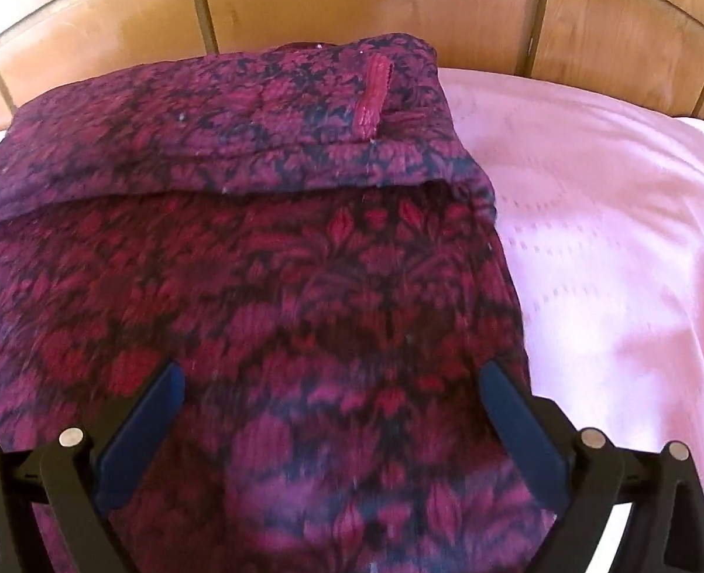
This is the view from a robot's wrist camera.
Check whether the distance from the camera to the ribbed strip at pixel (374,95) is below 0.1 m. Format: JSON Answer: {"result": false}
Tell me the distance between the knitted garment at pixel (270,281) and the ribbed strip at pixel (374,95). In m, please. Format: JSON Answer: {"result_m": 0.107}
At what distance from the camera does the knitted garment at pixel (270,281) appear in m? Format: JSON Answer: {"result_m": 0.136}
